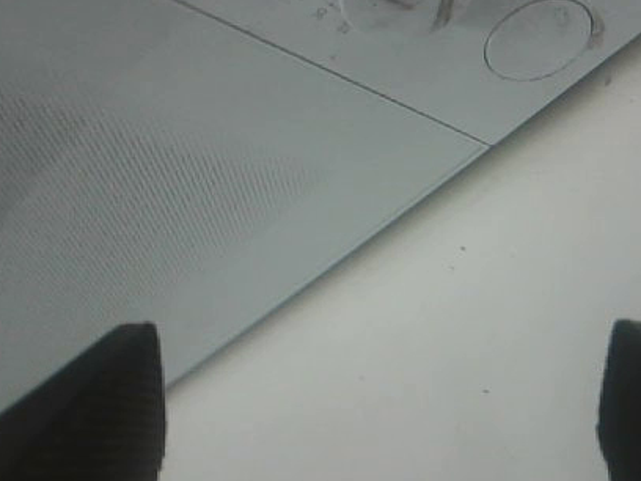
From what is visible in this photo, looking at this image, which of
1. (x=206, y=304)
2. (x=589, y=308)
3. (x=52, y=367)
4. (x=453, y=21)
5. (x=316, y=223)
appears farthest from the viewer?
(x=52, y=367)

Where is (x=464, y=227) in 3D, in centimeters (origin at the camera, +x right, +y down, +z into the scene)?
(5.9, -0.5, 31.8)

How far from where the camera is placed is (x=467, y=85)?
25.9 centimetres

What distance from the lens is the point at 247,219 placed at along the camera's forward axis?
1.020ft

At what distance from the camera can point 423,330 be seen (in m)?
0.32

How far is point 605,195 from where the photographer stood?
0.876 feet

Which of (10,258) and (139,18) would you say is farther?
(10,258)

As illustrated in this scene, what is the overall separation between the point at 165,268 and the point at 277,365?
9.1 centimetres

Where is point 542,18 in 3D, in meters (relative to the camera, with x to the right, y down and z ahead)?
(0.069, -0.069, 0.237)

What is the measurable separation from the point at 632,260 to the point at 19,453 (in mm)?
215

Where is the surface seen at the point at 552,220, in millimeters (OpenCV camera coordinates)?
(85, -7, 283)

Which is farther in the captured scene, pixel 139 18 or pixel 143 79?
pixel 143 79

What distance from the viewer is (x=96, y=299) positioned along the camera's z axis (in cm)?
34.8

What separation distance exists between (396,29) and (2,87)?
0.384ft

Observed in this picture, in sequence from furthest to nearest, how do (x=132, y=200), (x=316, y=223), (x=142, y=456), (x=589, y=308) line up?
1. (x=316, y=223)
2. (x=132, y=200)
3. (x=589, y=308)
4. (x=142, y=456)

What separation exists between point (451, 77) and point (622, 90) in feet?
0.22

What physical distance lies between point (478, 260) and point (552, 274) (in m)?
0.04

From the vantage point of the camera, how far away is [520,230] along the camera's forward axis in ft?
0.96

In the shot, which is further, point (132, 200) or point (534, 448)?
point (132, 200)

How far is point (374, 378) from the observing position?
1.108 ft

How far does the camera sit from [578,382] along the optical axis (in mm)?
259

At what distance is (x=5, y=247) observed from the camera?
0.30 meters

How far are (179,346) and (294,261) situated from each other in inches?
3.56
